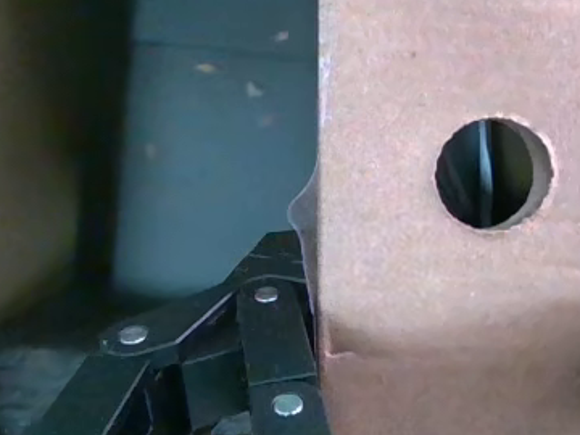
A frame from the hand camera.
range to the spot at [208, 53] = 435mm
estimated depth of the spot at [458, 95] = 112mm
depth at the spot at [572, 176] = 112mm
the spot at [458, 95] → the spot at [134, 62] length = 355mm
measured depth of the spot at [8, 271] = 401mm
